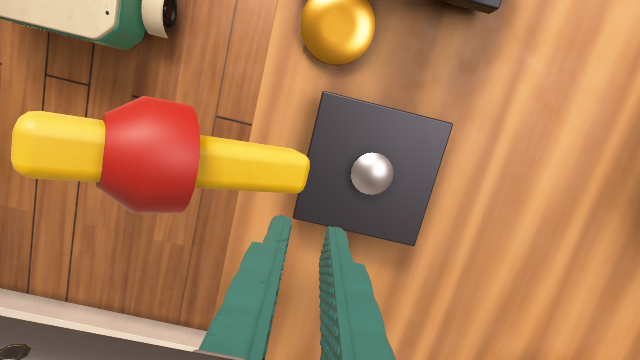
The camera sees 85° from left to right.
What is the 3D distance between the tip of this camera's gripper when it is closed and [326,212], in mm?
122

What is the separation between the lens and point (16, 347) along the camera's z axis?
0.06m

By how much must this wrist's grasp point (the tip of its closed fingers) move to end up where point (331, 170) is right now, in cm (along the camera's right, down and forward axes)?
(1.9, -4.4, 11.3)

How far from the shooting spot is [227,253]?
374mm

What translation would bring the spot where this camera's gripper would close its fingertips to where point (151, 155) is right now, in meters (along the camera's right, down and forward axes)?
(-0.067, -0.046, -0.049)

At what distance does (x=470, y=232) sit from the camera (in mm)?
371

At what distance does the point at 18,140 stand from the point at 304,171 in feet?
0.46

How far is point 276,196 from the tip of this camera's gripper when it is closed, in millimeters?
162

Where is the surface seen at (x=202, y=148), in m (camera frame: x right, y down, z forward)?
(-0.062, -0.017, 0.185)

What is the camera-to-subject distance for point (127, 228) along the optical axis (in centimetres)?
115.8

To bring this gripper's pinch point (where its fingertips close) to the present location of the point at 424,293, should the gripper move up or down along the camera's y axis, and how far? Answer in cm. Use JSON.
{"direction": "down", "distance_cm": 8.9}

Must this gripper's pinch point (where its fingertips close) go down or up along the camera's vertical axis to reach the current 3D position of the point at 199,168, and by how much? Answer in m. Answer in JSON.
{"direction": "up", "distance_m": 0.042}

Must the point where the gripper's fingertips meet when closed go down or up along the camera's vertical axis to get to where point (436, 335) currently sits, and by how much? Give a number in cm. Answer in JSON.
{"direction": "down", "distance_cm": 14.0}

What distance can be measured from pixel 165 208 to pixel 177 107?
0.167ft

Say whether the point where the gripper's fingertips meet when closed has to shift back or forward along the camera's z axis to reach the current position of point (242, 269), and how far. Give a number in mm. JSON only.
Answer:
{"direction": "back", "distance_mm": 75}

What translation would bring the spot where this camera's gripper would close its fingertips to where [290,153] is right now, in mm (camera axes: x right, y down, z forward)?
(-10, -52, 16)

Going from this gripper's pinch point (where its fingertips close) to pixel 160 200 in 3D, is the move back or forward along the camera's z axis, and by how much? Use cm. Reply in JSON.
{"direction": "back", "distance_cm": 3.7}

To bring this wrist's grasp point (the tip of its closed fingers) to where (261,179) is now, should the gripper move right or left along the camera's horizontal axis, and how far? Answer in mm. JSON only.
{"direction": "left", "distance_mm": 27}

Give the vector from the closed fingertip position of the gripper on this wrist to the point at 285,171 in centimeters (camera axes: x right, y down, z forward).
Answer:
(-1.3, -4.1, 1.2)
